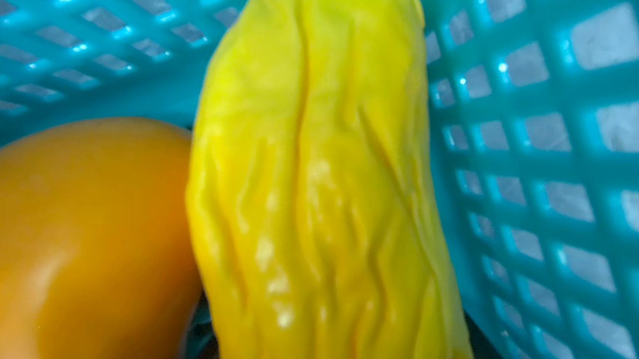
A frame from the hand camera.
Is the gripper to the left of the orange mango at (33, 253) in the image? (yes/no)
no
